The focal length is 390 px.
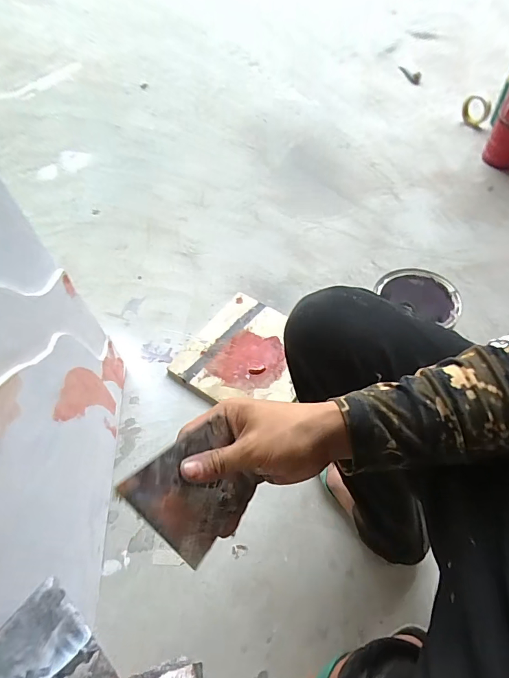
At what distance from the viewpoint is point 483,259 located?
3.433 ft

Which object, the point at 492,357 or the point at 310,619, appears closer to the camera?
the point at 492,357

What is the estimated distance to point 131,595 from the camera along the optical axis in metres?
0.642

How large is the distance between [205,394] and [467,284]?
27.76 inches

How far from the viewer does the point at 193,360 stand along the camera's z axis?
2.946 ft

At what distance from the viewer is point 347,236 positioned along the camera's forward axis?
3.774 ft

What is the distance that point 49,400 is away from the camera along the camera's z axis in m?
0.577

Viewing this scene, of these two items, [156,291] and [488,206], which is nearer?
[156,291]

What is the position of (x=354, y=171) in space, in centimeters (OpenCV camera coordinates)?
(31.7, -51.2, 128.8)

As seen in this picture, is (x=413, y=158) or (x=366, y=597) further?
(x=413, y=158)

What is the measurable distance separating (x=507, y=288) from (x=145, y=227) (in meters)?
0.973

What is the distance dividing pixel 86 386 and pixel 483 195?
3.894ft

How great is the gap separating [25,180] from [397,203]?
3.710ft

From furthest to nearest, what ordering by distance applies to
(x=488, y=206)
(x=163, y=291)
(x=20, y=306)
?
(x=488, y=206) → (x=163, y=291) → (x=20, y=306)

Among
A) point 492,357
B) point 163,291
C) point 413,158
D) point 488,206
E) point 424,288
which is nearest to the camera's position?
point 492,357

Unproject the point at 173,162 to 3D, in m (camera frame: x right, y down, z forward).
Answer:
(-0.255, -0.553, 1.350)

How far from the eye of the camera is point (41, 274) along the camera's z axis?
0.618 m

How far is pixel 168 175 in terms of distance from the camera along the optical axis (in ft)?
4.315

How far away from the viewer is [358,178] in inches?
49.69

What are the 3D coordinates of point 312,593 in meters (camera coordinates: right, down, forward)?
(0.099, 0.435, 0.619)

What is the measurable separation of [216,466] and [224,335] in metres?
0.656

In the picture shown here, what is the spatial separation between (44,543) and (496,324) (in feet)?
3.209

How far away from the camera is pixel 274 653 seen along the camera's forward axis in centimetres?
57.7
